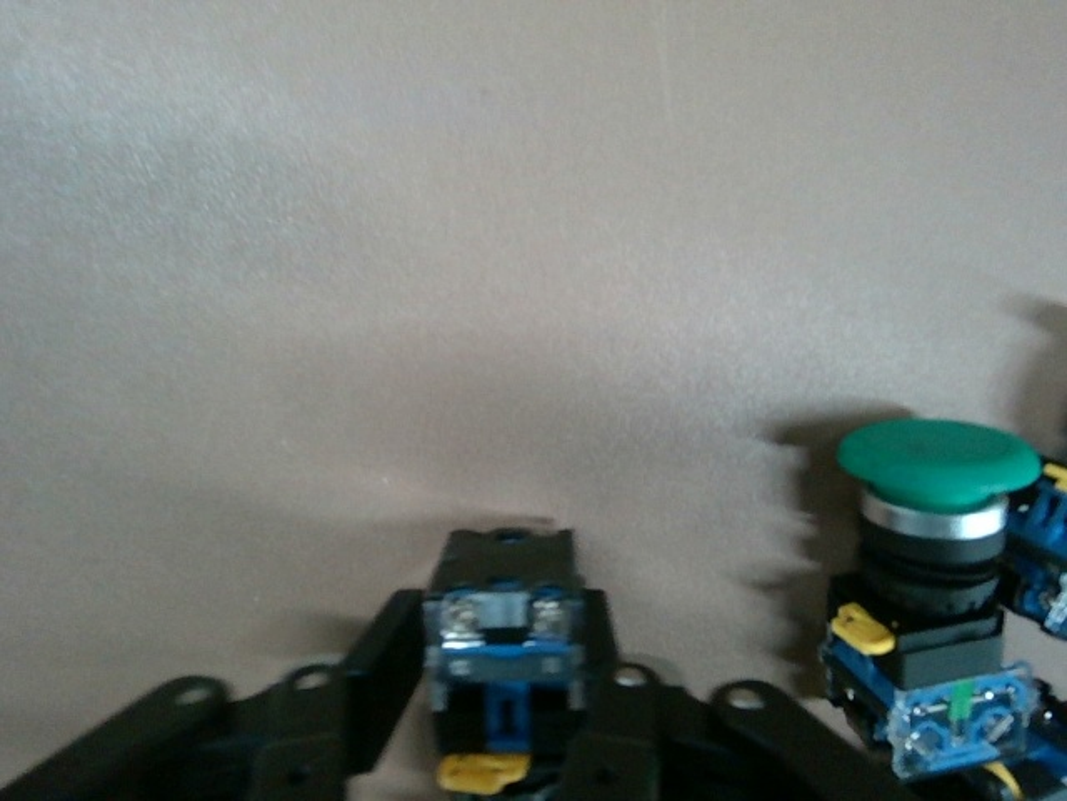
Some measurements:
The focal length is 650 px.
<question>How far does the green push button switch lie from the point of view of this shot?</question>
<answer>5.3 in</answer>
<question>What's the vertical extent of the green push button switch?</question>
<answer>1.4 in</answer>
